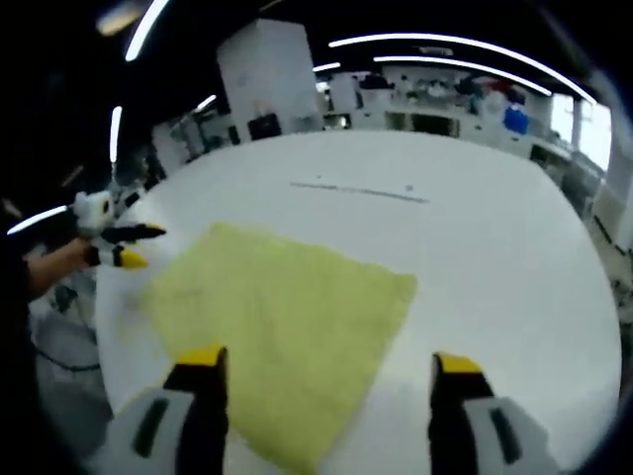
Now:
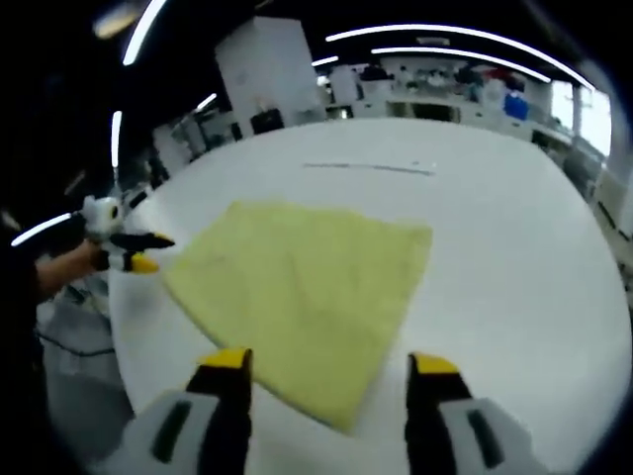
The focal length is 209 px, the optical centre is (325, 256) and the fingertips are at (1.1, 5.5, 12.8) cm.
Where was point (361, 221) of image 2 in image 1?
[339, 262]
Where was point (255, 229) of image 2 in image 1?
[232, 259]
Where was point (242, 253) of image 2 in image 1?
[217, 286]
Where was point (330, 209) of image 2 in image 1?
[310, 243]
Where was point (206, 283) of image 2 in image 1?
[182, 311]
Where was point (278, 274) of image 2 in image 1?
[249, 317]
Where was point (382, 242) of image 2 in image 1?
[359, 292]
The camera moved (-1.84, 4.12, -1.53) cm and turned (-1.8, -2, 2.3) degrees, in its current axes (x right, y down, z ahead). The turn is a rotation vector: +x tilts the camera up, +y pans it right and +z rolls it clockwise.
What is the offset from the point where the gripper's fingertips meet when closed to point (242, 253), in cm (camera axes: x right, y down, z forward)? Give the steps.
In image 1: (217, 286)
Lens distortion: too large to triangulate
Depth ≈ 26.9 cm
Right of the camera ≈ -11.3 cm
Down from the camera ≈ -0.4 cm
From the fingertips = (right, down, depth) − fingertips = (-11.3, -0.4, 26.9) − (1.1, 5.5, 12.8) = (-12.4, -5.9, 14.1) cm
Between the fingers? no
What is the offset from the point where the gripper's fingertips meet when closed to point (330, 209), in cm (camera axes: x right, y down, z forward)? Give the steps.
In image 1: (310, 243)
Lens distortion: small
Without the rotation = (310, 243) rotated by (1.8, 2, -2.3) degrees = (317, 237)
Disparity in y = 237 − 209 = 28 px
Pixels from centre = 237 − 256 = -19 px
Depth = (focal length × move down − pixels from centre × move ahead) / disparity = (209 × 4.12 − (-19) × (-1.53)) / 28 = (861.08 − 29.07) / 28 = 832.01 / 28 = 29.7 cm
Right of the camera ≈ 0.8 cm
Down from the camera ≈ -6.8 cm
From the fingertips = (right, down, depth) − fingertips = (0.8, -6.8, 29.7) − (1.1, 5.5, 12.8) = (-0.3, -12.3, 16.9) cm
Between the fingers? no
